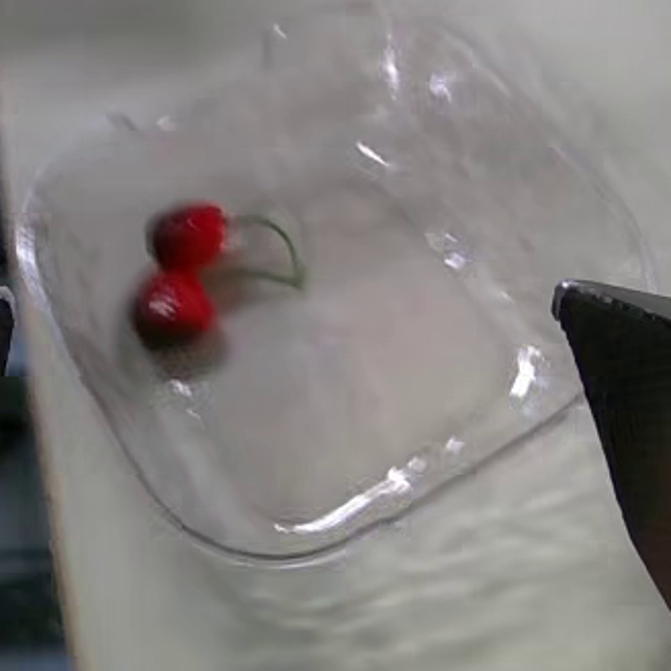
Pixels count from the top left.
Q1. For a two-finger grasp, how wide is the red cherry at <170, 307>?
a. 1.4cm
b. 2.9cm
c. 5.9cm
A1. b

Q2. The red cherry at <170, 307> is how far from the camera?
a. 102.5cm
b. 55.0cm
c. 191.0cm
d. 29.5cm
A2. d

